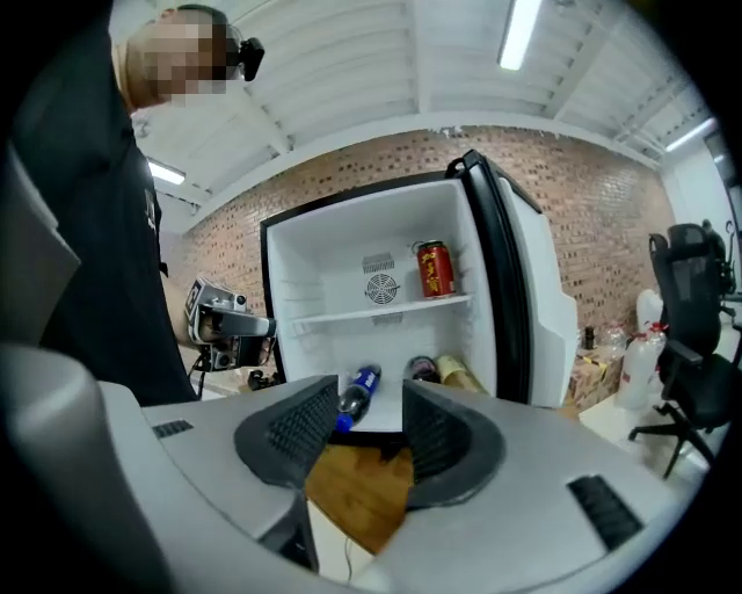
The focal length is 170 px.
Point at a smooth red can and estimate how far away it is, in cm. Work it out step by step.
Pixel: (435, 270)
Endpoints: (420, 271), (451, 265)
Span in the image = sqrt((451 - 420)^2 + (271 - 265)^2) = 32 px
True span ≈ 6.4 cm
Depth = focal length * true span / span in the image = 170 * 6.4 / 32 = 34.0 cm
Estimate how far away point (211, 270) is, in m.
1.55
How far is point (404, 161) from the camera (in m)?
1.32
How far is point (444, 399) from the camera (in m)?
0.08
